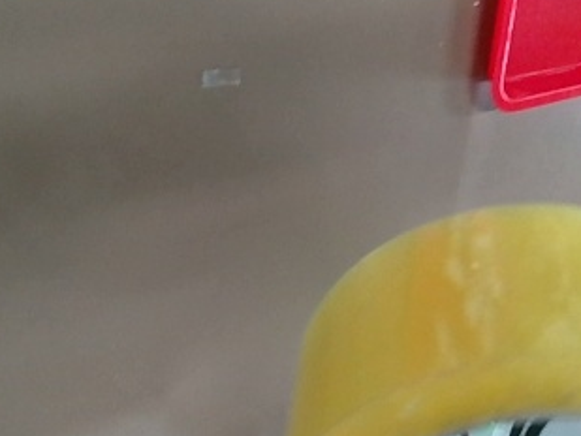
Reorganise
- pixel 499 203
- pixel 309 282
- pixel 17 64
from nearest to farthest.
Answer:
pixel 17 64, pixel 309 282, pixel 499 203

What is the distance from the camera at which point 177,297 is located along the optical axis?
0.65 metres

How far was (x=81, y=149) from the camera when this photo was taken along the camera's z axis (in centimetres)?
54.9

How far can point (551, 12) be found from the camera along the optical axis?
766 mm

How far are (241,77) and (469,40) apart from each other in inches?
10.07

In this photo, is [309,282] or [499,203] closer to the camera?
[309,282]

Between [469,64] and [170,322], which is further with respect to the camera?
[469,64]

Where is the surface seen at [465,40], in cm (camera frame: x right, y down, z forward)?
(17.2, -17.3, 72.0)

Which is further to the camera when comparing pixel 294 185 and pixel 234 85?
pixel 294 185

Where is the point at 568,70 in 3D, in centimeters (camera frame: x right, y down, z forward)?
(31.4, -16.6, 81.6)

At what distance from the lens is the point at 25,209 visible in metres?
0.54

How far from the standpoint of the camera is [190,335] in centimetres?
67.7

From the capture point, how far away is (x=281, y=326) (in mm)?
737

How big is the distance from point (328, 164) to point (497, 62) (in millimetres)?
203

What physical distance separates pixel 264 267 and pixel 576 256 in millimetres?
522

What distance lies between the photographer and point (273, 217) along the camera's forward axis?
2.215 ft

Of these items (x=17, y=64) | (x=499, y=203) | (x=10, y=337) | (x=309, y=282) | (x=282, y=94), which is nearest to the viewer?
(x=17, y=64)

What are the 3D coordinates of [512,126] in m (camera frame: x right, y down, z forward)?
(0.250, -0.102, 0.815)

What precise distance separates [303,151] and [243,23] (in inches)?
5.19

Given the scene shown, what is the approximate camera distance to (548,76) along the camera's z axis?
797 mm

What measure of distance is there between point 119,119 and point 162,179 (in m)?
0.06

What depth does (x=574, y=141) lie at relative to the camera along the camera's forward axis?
89.7cm

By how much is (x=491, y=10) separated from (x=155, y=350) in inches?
18.10
